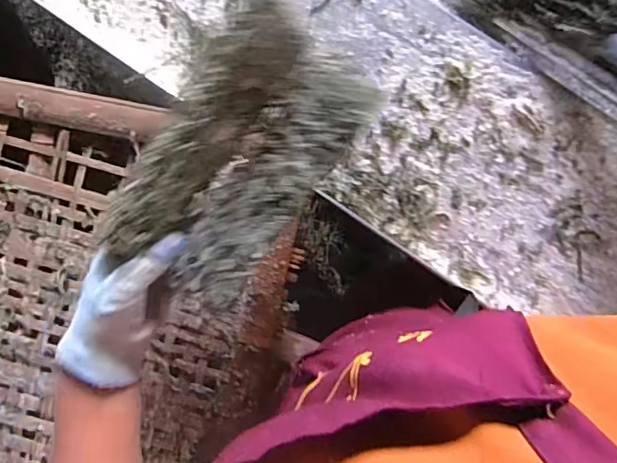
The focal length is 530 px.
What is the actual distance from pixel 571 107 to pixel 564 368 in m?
0.342

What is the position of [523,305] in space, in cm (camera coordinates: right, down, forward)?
(21.1, 7.2, 53.7)

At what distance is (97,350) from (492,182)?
391mm

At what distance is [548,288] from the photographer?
1.755ft

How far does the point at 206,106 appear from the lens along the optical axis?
0.375 meters

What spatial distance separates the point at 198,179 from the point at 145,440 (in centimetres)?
28.1

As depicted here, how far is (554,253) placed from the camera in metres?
0.531

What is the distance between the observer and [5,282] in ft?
1.667

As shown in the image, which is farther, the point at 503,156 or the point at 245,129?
the point at 503,156

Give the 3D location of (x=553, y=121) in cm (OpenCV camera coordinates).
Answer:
(23.5, -10.6, 52.1)

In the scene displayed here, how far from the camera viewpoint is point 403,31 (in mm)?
520

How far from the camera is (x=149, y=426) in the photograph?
0.516 meters

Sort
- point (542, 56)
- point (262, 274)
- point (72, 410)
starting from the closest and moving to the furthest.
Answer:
point (72, 410)
point (262, 274)
point (542, 56)

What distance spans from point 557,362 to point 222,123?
0.264 metres

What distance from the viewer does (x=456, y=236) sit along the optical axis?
0.534 m

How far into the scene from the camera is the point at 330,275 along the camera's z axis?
54.94 inches

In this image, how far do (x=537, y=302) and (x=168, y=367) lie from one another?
36.7cm

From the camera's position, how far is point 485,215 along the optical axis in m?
0.533

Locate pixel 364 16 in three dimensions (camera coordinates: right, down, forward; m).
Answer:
(0.055, -0.213, 0.524)

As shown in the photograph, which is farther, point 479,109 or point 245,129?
point 479,109

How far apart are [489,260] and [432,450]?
0.312 meters

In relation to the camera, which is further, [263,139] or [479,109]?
[479,109]

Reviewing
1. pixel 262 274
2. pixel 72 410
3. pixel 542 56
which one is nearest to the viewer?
pixel 72 410
